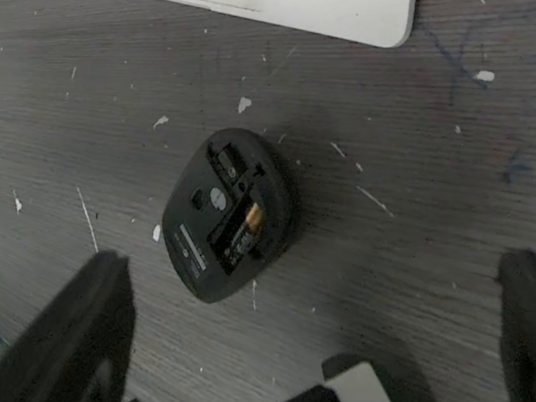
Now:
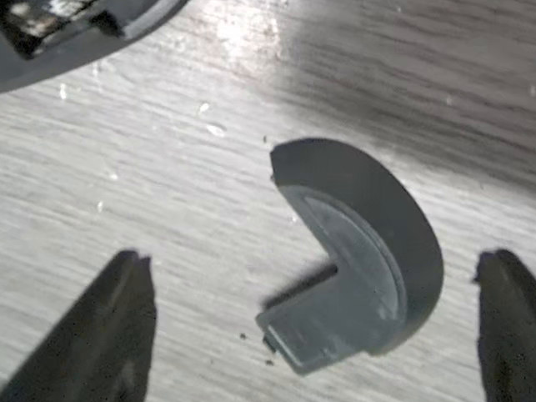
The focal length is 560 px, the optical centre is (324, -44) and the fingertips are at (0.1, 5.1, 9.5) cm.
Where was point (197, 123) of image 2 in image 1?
[311, 319]
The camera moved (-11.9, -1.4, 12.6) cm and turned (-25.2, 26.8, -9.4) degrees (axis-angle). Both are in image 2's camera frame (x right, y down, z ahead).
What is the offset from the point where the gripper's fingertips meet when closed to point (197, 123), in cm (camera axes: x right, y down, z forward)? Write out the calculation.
Match in image 1: (311, 319)
Lens distortion: small
Corrected for the turn = (311, 319) rotated by (25.2, -26.8, 9.4) degrees = (7, 28)
Parallax in x = 7 - 197 = -190 px
Pixels from centre = 7 - 324 = -317 px
Depth = (focal length * move right - pixels from centre * move ahead) / parallax = (560 * (-11.9) - (-317) * 12.6) / (-190) = (-6664 - (-3994.2)) / (-190) = -2669.8 / (-190) = 14.1 cm
Right of the camera ~ -3.2 cm
Down from the camera ~ 3.9 cm
From the fingertips = (right, down, depth) - fingertips = (-3.2, 3.9, 14.1) - (0.1, 5.1, 9.5) = (-3.3, -1.2, 4.6) cm
Between the fingers? no
